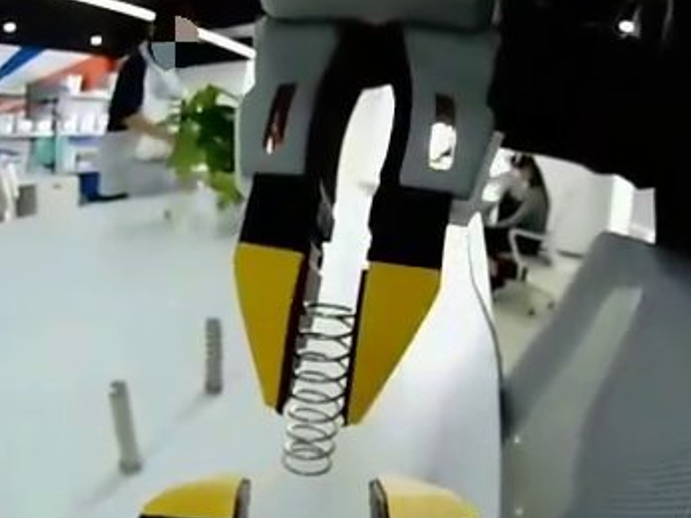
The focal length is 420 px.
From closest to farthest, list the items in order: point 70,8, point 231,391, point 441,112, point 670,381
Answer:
point 441,112
point 670,381
point 231,391
point 70,8

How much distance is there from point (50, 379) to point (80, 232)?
2.261 feet

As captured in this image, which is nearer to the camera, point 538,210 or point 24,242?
point 24,242

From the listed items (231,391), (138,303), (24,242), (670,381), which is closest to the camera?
(670,381)

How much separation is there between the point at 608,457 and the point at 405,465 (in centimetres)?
12.8

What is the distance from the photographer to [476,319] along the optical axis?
20.34 inches

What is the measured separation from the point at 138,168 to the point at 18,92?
3.508 metres

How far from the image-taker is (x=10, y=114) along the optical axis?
3.134 m

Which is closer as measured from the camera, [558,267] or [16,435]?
[16,435]

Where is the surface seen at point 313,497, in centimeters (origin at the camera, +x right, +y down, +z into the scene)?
(-1.7, 13.4, 21.0)

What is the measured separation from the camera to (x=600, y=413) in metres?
0.213

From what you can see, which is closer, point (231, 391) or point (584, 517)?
point (584, 517)

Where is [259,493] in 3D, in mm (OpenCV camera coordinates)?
(-47, 131, 206)

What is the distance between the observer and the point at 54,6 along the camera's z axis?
3022 millimetres

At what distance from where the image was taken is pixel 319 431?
0.396 feet

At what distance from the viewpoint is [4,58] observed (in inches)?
121.63

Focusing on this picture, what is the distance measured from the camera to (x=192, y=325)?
417 millimetres

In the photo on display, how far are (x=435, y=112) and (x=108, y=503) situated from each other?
0.789 feet

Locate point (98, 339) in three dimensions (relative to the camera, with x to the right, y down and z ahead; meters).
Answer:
(-0.239, 0.076, 0.354)

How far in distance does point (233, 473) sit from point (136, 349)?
0.185m

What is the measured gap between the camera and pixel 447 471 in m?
0.242

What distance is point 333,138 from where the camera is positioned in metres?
0.138

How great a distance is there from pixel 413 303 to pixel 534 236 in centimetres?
355.0
